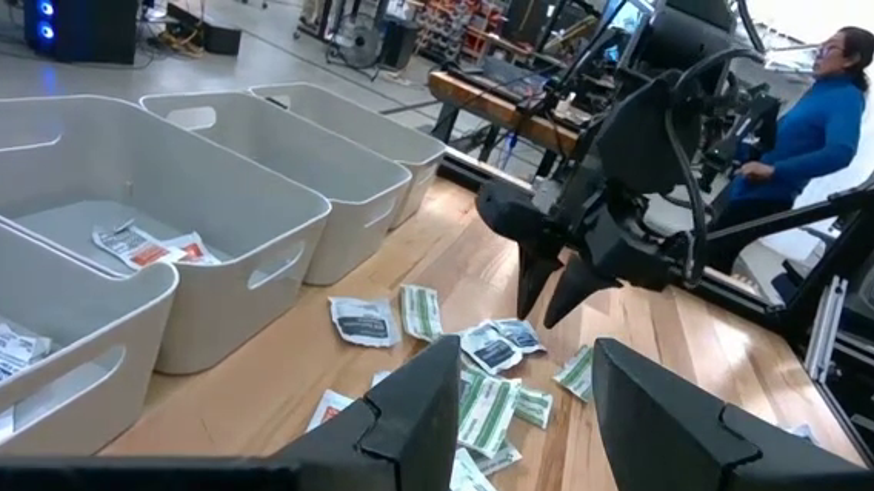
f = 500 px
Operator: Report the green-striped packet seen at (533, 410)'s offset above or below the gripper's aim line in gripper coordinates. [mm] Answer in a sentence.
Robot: For the arm to point straight at the green-striped packet seen at (533, 410), its up/down shift in the gripper frame is 160 millimetres down.
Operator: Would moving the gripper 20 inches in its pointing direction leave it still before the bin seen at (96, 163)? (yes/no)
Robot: no
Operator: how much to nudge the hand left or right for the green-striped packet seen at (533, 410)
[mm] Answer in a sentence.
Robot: The sideways correction needed to align the end effector with the green-striped packet seen at (533, 410) is 25 millimetres to the right.
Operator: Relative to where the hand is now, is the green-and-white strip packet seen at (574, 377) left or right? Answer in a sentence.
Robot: For alignment with the green-and-white strip packet seen at (574, 377), the direction of travel is right.
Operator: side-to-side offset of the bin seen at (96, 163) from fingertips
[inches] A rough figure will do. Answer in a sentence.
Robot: Relative to the jaws, the side-to-side position of the bin seen at (96, 163) is 12 inches to the left.
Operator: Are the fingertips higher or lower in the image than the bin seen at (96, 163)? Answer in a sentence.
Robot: In the image, the fingertips appear lower than the bin seen at (96, 163).
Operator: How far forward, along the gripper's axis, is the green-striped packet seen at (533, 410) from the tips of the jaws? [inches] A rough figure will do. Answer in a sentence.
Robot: For the fingertips to be even with the green-striped packet seen at (533, 410), the arm must advance 9 inches.
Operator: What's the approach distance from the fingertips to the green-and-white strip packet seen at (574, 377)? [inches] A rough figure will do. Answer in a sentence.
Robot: The gripper's remaining advance to be level with the green-and-white strip packet seen at (574, 377) is 11 inches.
